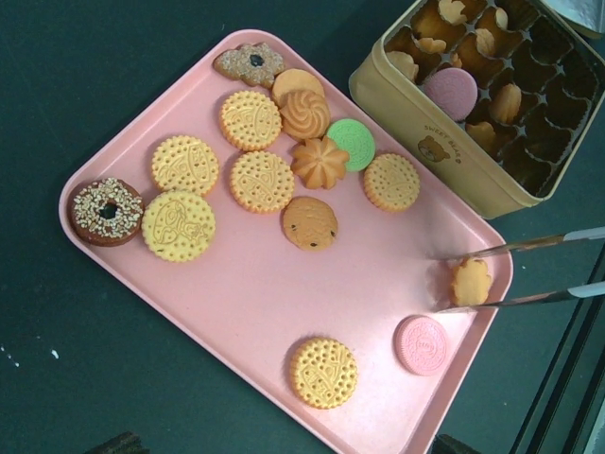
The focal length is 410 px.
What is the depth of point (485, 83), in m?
0.35
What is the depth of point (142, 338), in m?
0.27
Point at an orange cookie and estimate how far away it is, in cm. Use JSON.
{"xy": [249, 113], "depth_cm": 30.9}
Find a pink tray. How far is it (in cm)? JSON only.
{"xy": [262, 295], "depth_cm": 29.1}
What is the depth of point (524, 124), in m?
0.35
